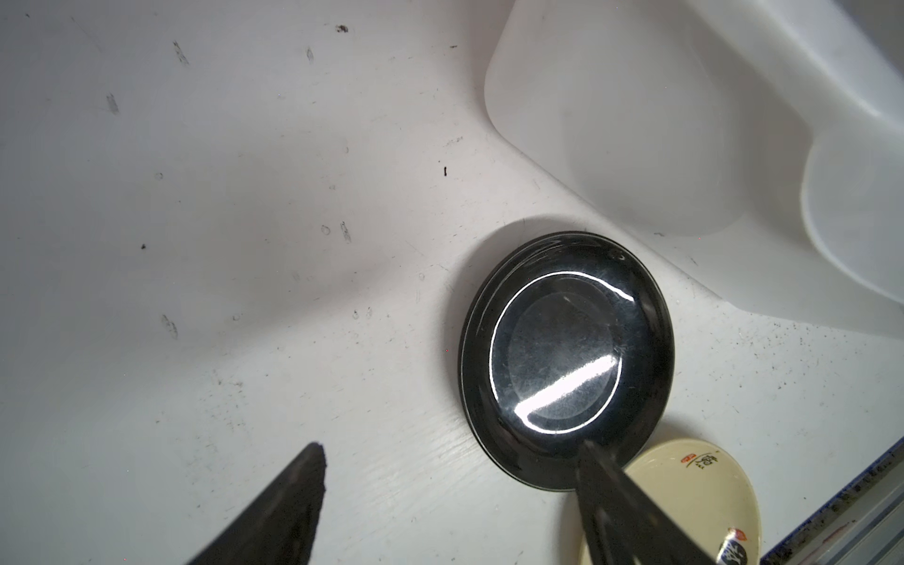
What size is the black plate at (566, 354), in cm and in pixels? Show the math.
Real span ~ 14.8 cm
Edge pixels: (464, 407), (667, 309)
Apparent span = sqrt((667 - 464)**2 + (407 - 309)**2) = 225 px
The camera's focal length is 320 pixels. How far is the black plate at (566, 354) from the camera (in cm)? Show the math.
Depth = focal length * real span / apparent span = 320 * 14.8 / 225 = 21.0 cm
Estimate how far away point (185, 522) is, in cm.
16.4
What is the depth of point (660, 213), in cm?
16.7
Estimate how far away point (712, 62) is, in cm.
8.0
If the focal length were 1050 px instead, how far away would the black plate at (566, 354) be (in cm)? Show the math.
Depth = focal length * real span / apparent span = 1050 * 14.8 / 225 = 69.1 cm
